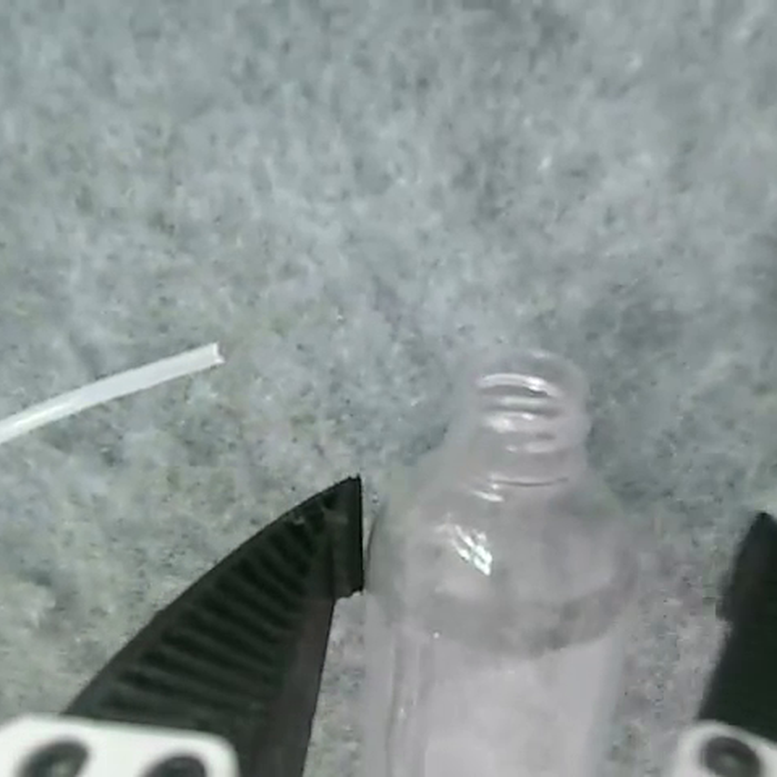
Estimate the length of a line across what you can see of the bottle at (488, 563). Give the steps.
True span ~ 5.3 cm
Opposite edges: (367, 562), (634, 566)
Apparent span = sqrt((634 - 367)**2 + (566 - 562)**2) = 267 px
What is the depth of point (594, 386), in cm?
13.1
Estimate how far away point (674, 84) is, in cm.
11.4
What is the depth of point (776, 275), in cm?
12.5
